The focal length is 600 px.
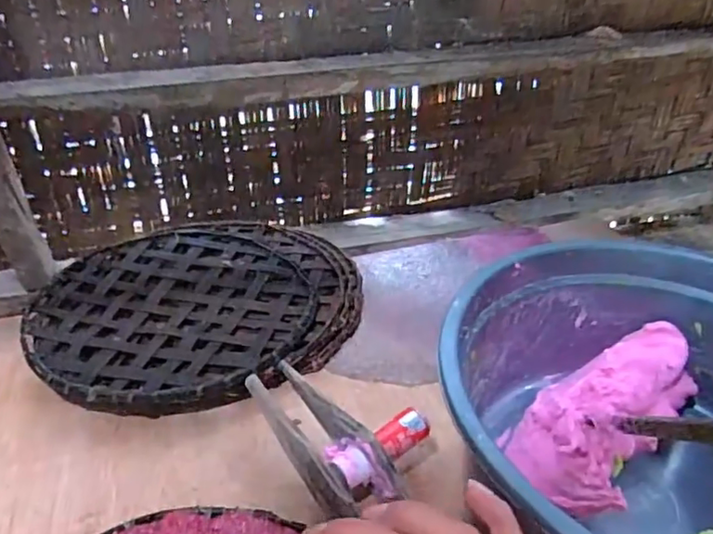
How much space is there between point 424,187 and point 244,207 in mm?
320

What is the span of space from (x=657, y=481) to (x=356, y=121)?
0.66m

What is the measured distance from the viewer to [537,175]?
114.1 centimetres

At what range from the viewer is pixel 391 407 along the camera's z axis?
2.234ft

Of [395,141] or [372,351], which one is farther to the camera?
[395,141]

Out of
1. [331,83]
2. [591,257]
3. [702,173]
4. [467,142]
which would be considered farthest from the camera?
[702,173]

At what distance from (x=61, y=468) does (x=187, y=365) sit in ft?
0.52

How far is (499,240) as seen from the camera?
0.95 m

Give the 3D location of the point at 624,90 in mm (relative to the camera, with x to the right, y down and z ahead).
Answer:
(491, -324, 1092)

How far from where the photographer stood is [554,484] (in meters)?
0.57

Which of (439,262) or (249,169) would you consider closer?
(439,262)

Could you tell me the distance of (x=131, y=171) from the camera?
0.94m

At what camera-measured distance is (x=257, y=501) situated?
567mm

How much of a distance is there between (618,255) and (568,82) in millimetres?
512

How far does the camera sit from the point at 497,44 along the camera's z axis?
0.95 m

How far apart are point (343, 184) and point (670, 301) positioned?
21.63 inches

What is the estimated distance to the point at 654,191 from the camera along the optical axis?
47.36 inches

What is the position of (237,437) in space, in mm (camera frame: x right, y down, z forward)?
(-126, 181, 632)

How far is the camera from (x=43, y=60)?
0.85 metres

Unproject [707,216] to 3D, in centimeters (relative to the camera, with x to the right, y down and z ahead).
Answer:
(76.5, -11.0, 129.8)

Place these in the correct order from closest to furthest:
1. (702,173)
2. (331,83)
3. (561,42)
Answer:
1. (331,83)
2. (561,42)
3. (702,173)

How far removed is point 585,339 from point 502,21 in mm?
551

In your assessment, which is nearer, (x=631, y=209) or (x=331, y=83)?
(x=331, y=83)
